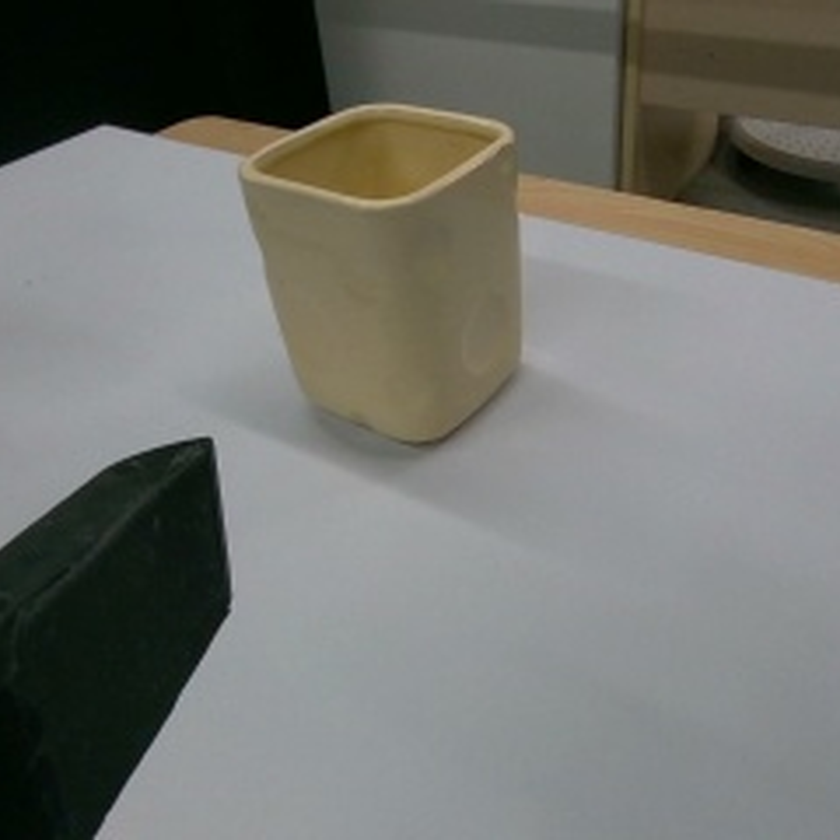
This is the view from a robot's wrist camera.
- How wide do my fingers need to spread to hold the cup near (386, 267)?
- about 9.6 cm
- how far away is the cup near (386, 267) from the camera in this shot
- about 25.1 cm
